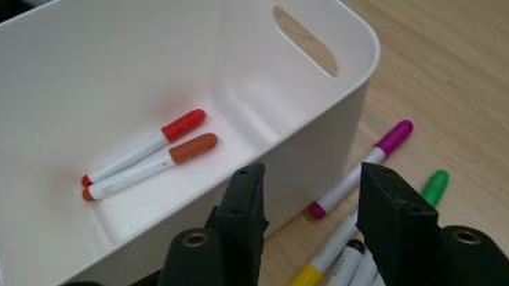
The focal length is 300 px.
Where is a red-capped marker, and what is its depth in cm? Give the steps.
Location: (184, 125)
Endpoints: (83, 184), (204, 113)
Size in pixels = √((204 − 83)² + (184 − 113)²) = 140 px
Physical size ≈ 13.3 cm
Distance = focal length × physical size ÷ size in pixels = 300 × 13.3 ÷ 140 = 28.5 cm
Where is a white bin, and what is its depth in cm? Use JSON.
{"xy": [109, 65], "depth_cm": 24.4}
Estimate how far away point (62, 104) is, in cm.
24.2
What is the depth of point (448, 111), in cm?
31.2
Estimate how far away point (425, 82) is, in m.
0.33
